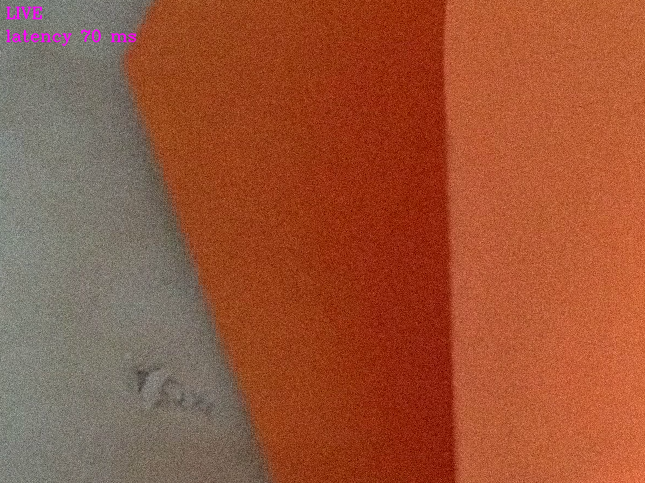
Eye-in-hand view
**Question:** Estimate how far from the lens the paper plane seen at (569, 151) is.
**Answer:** 114 mm

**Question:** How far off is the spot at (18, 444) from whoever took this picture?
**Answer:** 102 mm

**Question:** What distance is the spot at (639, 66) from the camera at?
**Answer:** 117 mm

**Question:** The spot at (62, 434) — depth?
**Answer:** 103 mm

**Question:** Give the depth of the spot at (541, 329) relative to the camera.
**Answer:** 115 mm

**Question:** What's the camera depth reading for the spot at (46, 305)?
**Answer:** 101 mm

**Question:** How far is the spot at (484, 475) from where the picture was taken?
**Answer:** 112 mm

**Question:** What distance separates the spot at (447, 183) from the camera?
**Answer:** 107 mm

